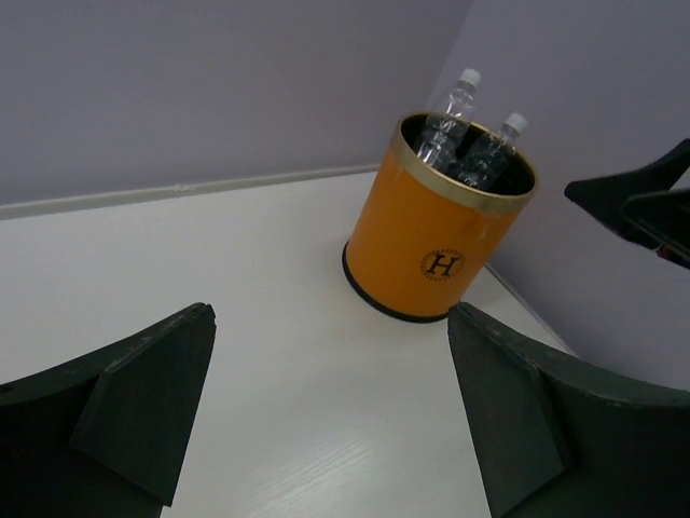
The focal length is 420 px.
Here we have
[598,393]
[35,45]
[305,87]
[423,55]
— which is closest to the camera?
[598,393]

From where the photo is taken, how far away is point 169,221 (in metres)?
0.699

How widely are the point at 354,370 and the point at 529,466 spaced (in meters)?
0.532

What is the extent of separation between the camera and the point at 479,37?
2.780 ft

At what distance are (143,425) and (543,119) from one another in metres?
0.850

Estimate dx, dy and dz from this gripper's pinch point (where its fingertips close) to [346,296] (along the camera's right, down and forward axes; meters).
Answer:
(0.003, 0.035, 0.552)

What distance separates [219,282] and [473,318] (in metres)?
0.568

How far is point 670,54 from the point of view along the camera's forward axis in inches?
23.86

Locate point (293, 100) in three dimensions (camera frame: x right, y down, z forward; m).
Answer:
(-0.101, -0.306, 0.785)

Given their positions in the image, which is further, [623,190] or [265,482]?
[265,482]

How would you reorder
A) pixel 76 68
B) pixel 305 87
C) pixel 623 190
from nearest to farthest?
pixel 623 190, pixel 76 68, pixel 305 87

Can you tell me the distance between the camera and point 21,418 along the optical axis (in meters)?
0.063

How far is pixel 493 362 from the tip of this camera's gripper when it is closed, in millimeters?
61

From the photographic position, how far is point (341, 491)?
486mm

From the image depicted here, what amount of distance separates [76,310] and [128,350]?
535 mm

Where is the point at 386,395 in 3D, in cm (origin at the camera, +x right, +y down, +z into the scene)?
(5.4, 18.3, 59.3)

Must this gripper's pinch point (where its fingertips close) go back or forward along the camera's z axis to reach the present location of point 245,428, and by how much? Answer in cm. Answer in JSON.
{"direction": "forward", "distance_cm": 35.3}

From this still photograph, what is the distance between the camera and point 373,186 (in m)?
0.662

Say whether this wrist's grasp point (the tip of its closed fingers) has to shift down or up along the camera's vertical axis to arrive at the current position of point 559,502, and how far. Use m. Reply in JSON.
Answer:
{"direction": "down", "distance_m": 0.028}

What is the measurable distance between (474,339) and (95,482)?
0.097 meters

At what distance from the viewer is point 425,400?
1.985 ft

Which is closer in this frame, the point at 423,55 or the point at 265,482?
the point at 265,482

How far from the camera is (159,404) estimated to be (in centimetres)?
10.8

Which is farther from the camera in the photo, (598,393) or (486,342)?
(486,342)

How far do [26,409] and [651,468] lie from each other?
91 mm

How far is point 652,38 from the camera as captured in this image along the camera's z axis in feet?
2.025

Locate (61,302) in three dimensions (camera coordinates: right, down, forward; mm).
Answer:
(-371, 49, 542)
